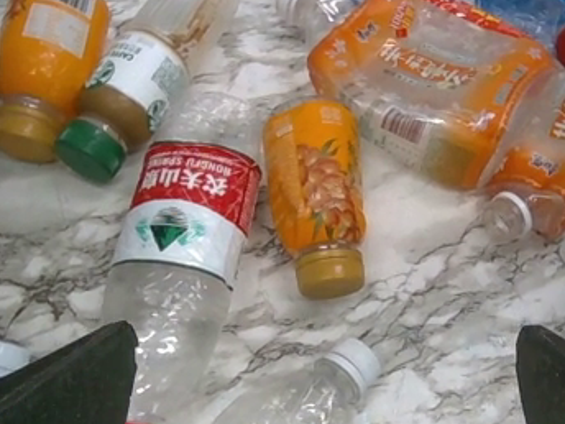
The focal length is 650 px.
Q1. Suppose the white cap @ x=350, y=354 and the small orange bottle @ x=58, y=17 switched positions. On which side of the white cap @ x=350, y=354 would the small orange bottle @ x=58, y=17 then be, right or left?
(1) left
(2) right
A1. (2)

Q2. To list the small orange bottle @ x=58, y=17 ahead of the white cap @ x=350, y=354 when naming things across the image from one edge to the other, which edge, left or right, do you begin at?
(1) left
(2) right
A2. (1)

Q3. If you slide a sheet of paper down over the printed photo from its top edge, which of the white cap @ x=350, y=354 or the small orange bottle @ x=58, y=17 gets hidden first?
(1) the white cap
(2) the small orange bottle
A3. (2)

